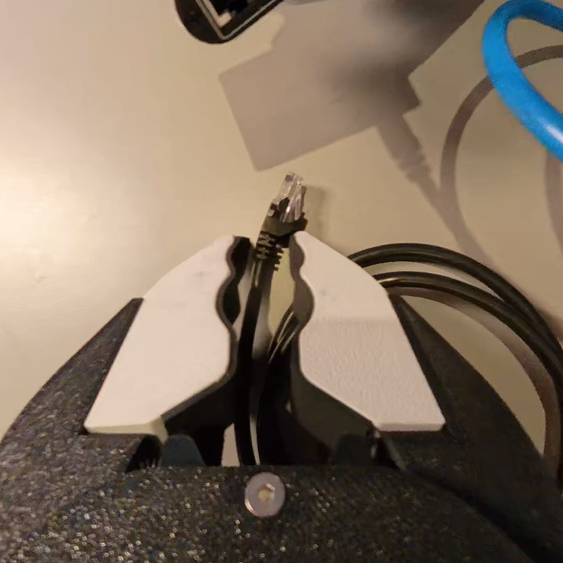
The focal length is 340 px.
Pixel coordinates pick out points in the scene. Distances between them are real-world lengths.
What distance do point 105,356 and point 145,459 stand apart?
0.082 feet

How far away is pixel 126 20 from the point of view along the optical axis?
0.527 ft

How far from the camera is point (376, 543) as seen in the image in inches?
1.86

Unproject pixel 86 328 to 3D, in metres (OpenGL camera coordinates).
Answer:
(-0.087, -0.020, -0.148)

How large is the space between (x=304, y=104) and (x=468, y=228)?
90 millimetres

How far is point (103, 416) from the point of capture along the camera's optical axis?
6.4 cm

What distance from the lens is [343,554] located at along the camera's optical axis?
46 millimetres

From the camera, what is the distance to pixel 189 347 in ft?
0.257

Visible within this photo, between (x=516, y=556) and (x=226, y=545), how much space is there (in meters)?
0.038

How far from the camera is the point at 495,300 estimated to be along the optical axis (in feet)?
0.426

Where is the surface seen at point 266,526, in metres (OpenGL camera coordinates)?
(-0.002, -0.033, -0.048)

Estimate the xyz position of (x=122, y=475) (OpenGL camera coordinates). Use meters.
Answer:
(-0.026, -0.032, -0.056)

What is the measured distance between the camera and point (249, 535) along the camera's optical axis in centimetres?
4.7

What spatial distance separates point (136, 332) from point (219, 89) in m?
0.128

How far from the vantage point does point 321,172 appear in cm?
14.9

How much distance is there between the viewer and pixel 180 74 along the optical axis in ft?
0.513

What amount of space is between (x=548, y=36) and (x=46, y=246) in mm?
245
